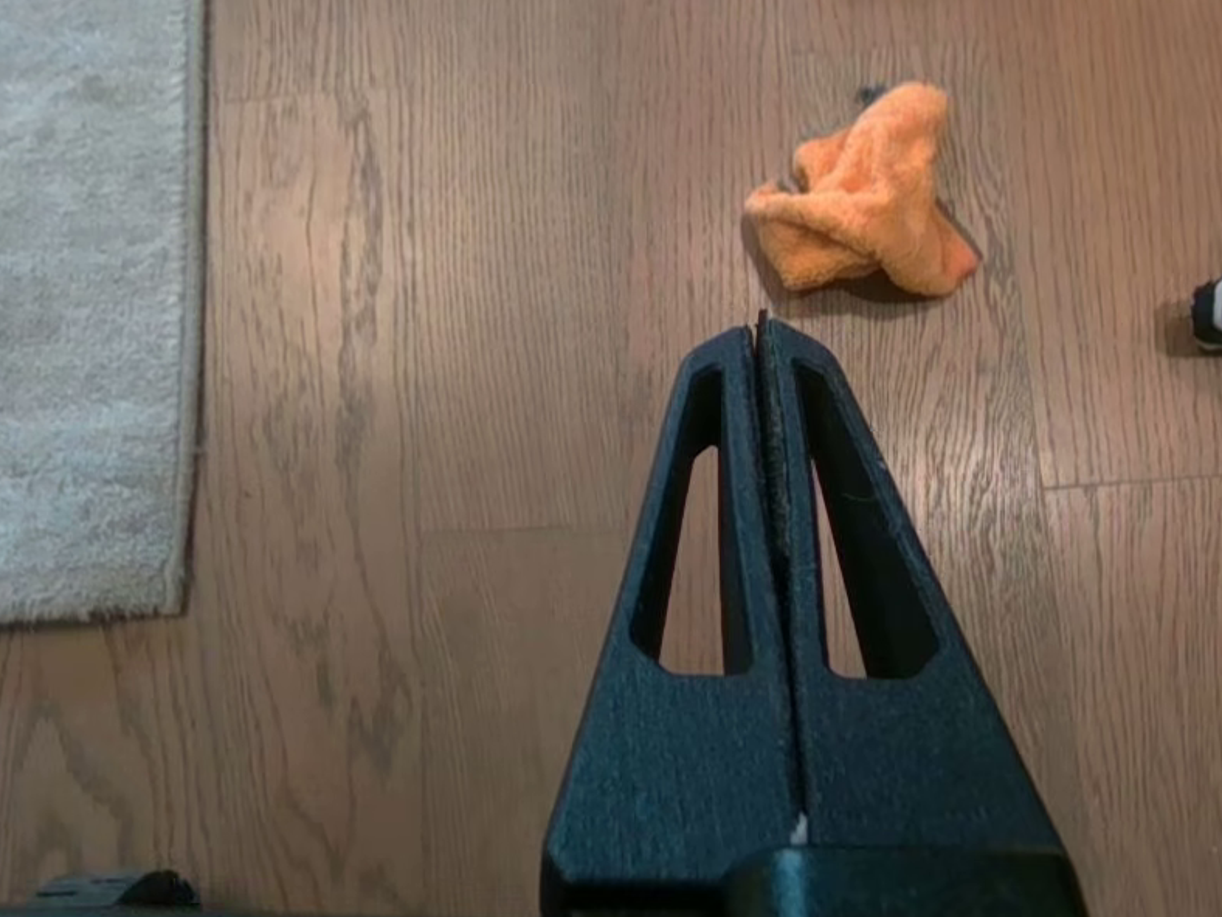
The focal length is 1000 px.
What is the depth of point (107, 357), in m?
0.629
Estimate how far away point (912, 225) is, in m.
0.569
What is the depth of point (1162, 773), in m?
0.565
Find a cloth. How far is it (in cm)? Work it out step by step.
Pixel: (866, 194)
Endpoints: (748, 224), (937, 187)
Size in pixels = √((937 − 748)² + (224 − 187)²) = 193 px
Actual size ≈ 11.4 cm
Distance from the camera = focal length × actual size ÷ size in pixels = 1000 × 11.4 ÷ 193 = 59.1 cm
